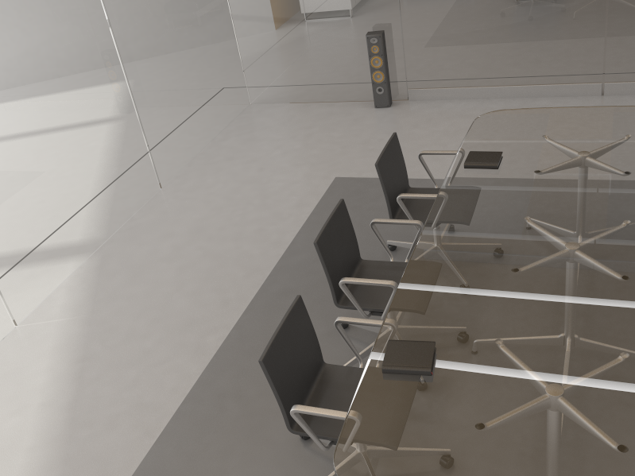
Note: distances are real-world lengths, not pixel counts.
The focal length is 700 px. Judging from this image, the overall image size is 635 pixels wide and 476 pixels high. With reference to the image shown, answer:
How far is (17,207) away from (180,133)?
6.58 feet

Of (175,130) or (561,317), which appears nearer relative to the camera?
(561,317)

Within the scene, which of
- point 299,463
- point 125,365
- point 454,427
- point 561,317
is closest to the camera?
point 454,427

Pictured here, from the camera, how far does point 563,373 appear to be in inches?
98.0

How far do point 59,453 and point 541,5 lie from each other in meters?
5.01

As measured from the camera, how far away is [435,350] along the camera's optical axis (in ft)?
8.82

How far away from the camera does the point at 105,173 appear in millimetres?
5343

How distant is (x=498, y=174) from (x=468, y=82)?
2976 mm

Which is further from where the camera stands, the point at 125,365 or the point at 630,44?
the point at 630,44

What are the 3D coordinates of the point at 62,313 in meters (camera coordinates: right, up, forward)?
(-1.70, -0.50, 4.64)

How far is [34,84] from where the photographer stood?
15.2 feet

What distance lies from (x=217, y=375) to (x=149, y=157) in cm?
260

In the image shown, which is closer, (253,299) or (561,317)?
(561,317)

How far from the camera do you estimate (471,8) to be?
20.2 feet

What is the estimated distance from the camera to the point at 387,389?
2551 millimetres

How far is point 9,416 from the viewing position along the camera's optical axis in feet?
12.6

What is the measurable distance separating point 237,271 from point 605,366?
274cm

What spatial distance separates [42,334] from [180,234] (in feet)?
4.21

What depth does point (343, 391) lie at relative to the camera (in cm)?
300

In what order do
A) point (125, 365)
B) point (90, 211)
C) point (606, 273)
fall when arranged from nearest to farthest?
point (606, 273) < point (125, 365) < point (90, 211)

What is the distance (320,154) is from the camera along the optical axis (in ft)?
20.0

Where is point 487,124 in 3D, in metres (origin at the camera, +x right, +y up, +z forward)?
(1.04, 0.69, 4.34)

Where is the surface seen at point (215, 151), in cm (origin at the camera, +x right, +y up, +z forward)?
(-95, 81, 654)
